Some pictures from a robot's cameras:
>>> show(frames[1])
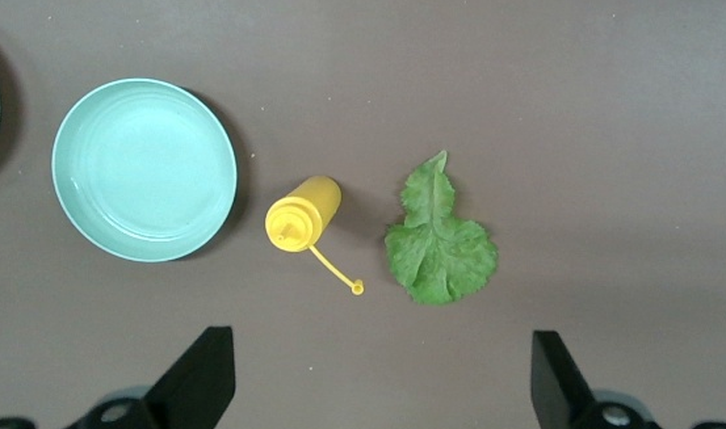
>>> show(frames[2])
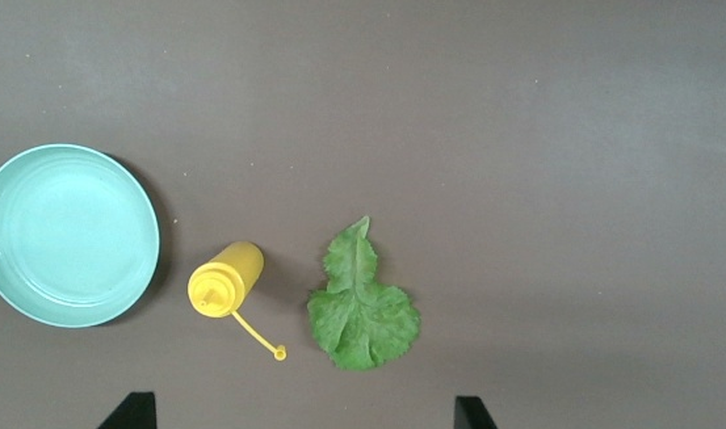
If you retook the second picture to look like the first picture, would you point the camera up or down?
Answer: Down
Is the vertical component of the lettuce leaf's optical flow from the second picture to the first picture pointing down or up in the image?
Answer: Up
